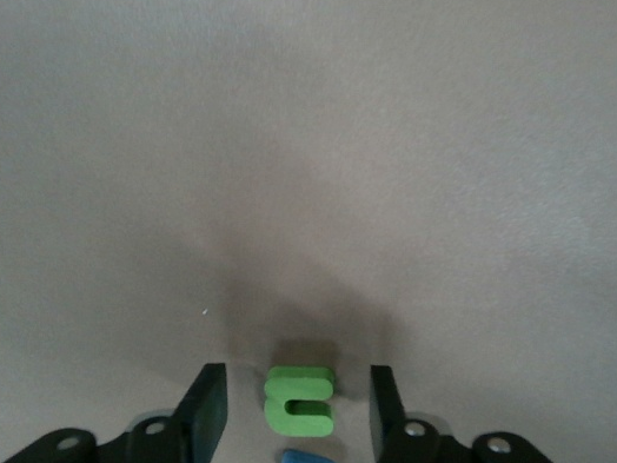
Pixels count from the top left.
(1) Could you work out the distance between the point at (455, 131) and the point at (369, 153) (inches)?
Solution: 1.1
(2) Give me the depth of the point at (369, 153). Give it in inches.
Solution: 5.7
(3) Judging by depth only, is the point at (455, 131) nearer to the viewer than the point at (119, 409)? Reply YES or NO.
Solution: YES
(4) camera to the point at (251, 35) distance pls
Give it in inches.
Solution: 5.5
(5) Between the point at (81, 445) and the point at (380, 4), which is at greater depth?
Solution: point at (380, 4)
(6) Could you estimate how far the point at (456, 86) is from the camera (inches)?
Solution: 5.5
